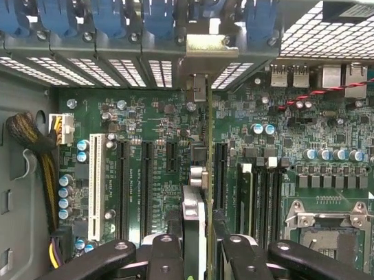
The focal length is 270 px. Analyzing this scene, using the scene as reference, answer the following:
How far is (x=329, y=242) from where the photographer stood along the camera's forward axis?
0.23 metres

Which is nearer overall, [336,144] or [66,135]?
[66,135]

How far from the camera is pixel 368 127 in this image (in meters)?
0.24

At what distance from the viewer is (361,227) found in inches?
9.27

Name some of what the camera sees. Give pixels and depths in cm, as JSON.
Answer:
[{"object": "gpu", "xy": [194, 222], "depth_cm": 13.2}, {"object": "board", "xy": [158, 126], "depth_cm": 22.8}, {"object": "silvery bracket", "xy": [211, 54], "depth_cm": 12.0}, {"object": "blue clips", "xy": [108, 15], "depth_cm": 10.4}]

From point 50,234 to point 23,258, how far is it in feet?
0.12

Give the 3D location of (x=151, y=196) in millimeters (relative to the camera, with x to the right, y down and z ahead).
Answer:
(-30, 48, 228)

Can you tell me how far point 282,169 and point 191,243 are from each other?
0.385ft

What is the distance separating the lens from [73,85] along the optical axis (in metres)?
0.21

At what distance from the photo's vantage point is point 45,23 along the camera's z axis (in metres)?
0.10

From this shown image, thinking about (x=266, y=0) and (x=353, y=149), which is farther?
(x=353, y=149)

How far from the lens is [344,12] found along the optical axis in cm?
9.5

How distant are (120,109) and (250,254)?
165 millimetres

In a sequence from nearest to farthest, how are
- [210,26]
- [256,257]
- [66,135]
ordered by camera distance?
[256,257] → [210,26] → [66,135]

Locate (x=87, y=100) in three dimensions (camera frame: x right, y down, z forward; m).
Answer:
(-0.084, -0.033, 0.224)

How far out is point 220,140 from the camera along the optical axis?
231 millimetres

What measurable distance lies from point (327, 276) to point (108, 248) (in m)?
0.07

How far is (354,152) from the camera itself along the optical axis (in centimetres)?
23.0
